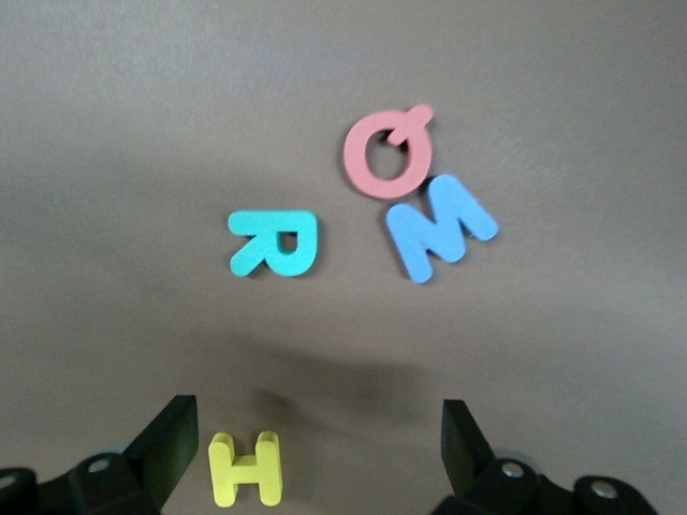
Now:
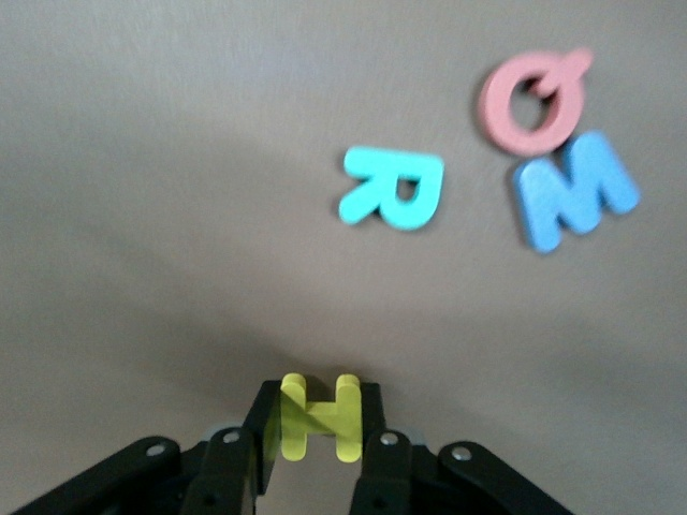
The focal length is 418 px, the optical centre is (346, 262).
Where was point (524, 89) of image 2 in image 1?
[381, 142]
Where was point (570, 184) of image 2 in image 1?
[433, 221]
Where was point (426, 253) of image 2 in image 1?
[317, 294]
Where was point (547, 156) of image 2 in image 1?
[412, 197]
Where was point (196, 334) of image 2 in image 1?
[123, 388]
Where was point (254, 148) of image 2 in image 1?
[150, 220]
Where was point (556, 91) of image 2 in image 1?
[406, 142]
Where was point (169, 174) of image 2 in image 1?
[78, 250]
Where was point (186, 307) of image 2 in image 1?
[110, 365]
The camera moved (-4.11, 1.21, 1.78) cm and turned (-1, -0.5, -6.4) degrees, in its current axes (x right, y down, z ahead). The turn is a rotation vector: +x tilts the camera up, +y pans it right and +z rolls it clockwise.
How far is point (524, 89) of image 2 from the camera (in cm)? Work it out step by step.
Match in image 1: (381, 142)
Lens distortion: small
With the camera's turn undone = (381, 142) rotated by (1, 0.5, 6.4) degrees = (399, 139)
Shift in x = 399 − 524 = -125 px
Pixels from centre = 399 − 346 = 53 px
Depth = (focal length × move right − pixels from centre × move ahead) ÷ shift = (418 × (-4.11) − 53 × 1.78) ÷ (-125) = (-1717.98 − 94.34) ÷ (-125) = -1812.32 ÷ (-125) = 14.5 cm
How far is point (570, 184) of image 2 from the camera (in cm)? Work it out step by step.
Match in image 1: (433, 221)
Lens distortion: small
With the camera's turn undone = (433, 221) rotated by (1, 0.5, 6.4) degrees = (441, 224)
Shift in x = 441 − 570 = -129 px
Pixels from centre = 441 − 346 = 95 px
Depth = (focal length × move right − pixels from centre × move ahead) ÷ shift = (418 × (-4.11) − 95 × 1.78) ÷ (-129) = (-1717.98 − 169.1) ÷ (-129) = -1887.08 ÷ (-129) = 14.6 cm
